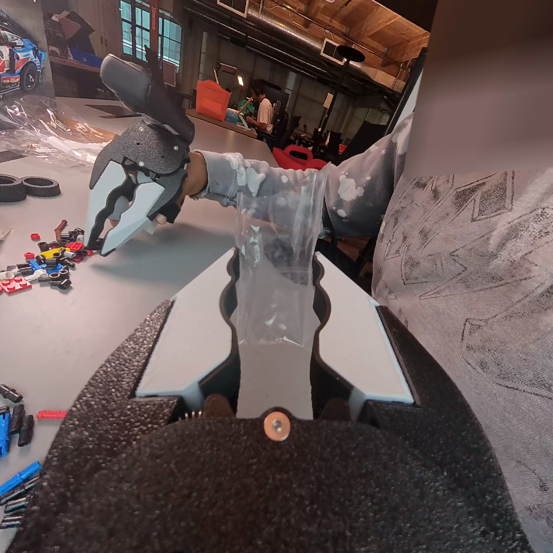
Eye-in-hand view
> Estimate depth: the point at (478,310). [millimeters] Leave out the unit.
191
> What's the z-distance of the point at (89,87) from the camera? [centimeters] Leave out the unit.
280
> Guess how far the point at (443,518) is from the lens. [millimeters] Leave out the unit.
40
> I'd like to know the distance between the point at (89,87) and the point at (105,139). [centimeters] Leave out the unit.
348
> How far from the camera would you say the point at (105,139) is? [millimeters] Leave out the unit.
577
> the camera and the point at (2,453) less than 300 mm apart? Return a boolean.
true
